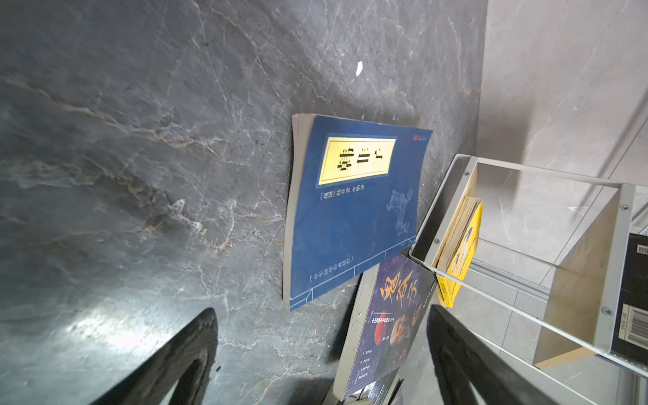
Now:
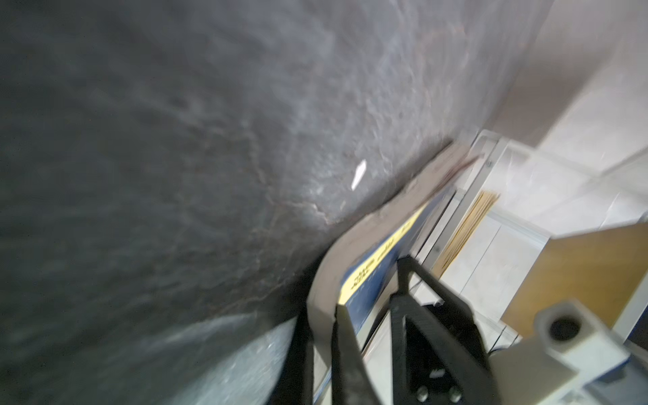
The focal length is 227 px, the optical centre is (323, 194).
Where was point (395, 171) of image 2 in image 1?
[380, 96]
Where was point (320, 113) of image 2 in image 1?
[343, 14]
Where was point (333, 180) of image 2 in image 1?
[348, 56]
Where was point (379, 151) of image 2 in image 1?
[368, 63]
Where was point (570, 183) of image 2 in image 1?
[560, 221]
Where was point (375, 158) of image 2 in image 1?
[366, 66]
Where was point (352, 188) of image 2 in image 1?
[356, 75]
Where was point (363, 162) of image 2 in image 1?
[361, 62]
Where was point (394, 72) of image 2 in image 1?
[370, 22]
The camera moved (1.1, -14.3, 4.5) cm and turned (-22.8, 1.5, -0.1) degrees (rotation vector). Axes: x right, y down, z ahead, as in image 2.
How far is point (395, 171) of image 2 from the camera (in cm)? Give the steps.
Match in image 1: (380, 96)
Lens distortion: small
Without the rotation = (380, 96) rotated by (22.8, -1.5, 0.1) degrees = (391, -41)
Disparity in y = -41 - 171 = -212 px
Pixels from centre = -41 - 194 = -235 px
Depth = (focal length * move down - pixels from centre * move ahead) / disparity = (227 * (-14.3) - (-235) * 4.5) / (-212) = (-3246.1 - (-1057.5)) / (-212) = -2188.6 / (-212) = 10.3 cm
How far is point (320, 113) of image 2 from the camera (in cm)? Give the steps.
Match in image 1: (343, 14)
Lens distortion: small, but non-square pixels can throw off triangulation
Depth by eye ≈ 5.0 cm
